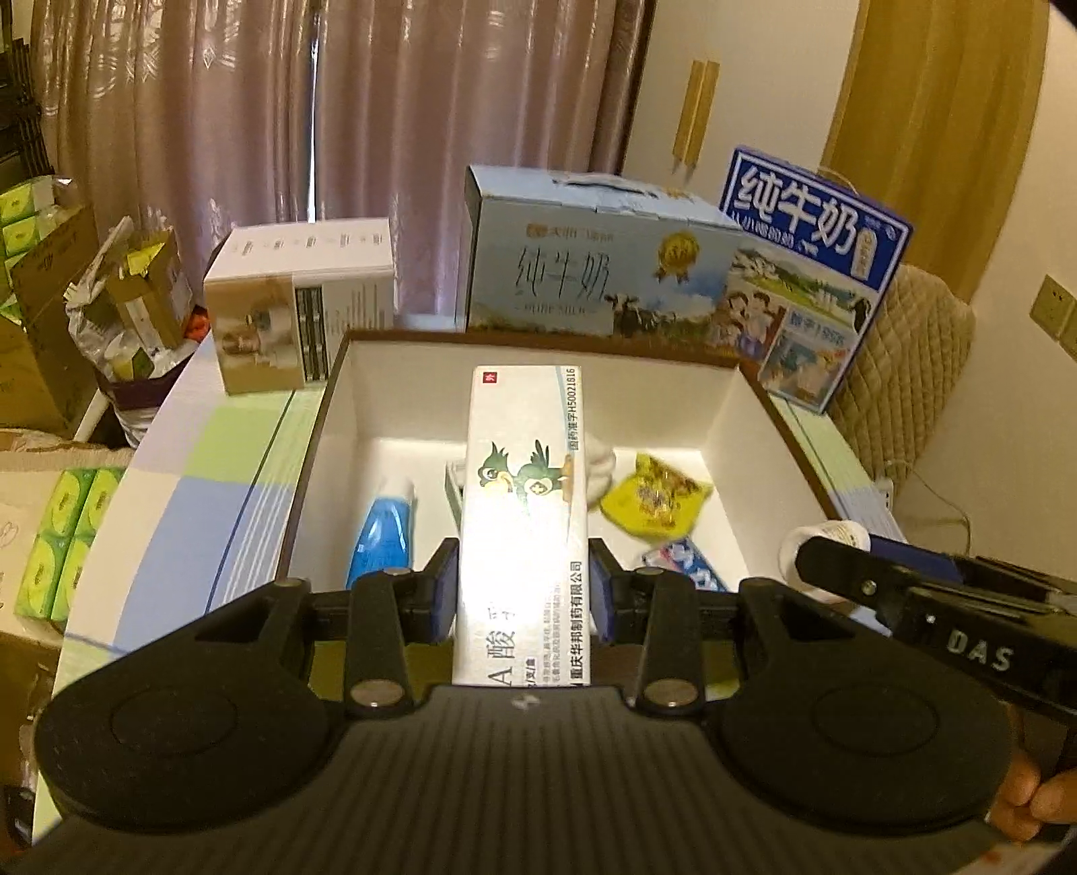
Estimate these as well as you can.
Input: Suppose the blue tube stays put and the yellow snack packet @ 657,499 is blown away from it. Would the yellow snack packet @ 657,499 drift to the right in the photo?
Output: yes
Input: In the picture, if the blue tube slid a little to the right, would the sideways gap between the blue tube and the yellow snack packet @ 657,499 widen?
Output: no
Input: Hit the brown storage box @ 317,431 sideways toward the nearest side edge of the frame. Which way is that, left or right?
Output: left
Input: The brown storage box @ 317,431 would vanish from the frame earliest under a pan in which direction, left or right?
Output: right
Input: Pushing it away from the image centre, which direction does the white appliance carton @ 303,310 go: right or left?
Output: left
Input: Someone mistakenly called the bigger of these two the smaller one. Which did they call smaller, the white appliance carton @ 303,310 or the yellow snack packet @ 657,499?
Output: the white appliance carton
